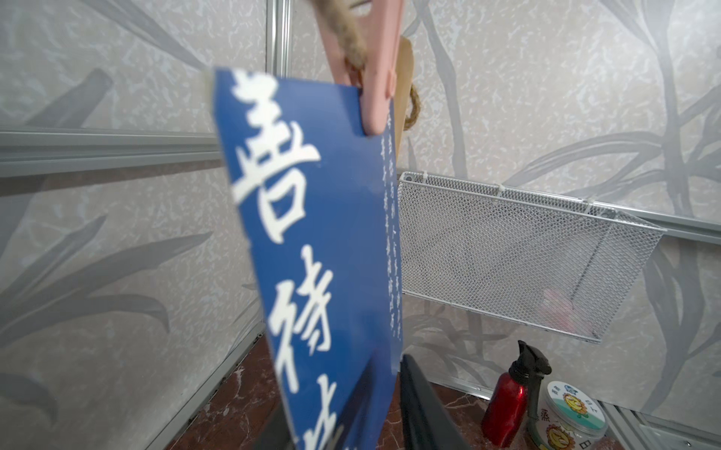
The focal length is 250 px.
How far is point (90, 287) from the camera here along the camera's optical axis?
0.266 m

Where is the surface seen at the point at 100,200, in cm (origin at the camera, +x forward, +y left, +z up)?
(26.0, 26.6, 2.2)

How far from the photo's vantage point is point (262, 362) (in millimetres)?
500

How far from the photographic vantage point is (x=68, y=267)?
245 mm

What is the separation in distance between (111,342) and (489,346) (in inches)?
25.38

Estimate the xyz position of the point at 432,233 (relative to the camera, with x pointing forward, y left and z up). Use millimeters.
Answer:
(508, -147, -18)

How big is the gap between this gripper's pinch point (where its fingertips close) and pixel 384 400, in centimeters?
1.8

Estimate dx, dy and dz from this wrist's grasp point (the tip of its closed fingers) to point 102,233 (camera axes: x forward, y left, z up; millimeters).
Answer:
(172, 272, 41)

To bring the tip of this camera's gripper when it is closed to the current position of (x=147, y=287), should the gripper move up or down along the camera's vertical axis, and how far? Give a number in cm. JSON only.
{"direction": "down", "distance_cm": 2.7}

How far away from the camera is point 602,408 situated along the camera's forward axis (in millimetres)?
514

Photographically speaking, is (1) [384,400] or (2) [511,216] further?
(2) [511,216]

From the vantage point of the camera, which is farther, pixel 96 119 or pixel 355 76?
pixel 96 119

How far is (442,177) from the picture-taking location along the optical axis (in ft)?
1.477

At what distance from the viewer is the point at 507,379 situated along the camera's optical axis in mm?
410

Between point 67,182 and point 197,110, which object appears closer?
point 67,182

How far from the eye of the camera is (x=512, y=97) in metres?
0.425

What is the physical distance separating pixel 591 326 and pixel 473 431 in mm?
253

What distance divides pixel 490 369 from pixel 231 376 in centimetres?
54.2

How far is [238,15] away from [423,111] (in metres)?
0.326

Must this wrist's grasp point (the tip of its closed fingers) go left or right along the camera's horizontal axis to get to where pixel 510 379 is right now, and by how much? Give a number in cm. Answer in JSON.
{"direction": "right", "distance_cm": 24.5}

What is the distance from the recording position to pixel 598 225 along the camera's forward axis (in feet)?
1.338

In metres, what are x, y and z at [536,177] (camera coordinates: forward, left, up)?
(0.448, -0.314, 0.077)

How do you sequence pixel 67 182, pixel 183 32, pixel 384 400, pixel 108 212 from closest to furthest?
pixel 384 400 → pixel 67 182 → pixel 108 212 → pixel 183 32

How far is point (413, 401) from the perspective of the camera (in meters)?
0.072

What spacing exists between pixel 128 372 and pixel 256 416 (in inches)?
7.53

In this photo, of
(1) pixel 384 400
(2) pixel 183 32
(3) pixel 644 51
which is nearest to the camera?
(1) pixel 384 400

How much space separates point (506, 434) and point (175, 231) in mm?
593
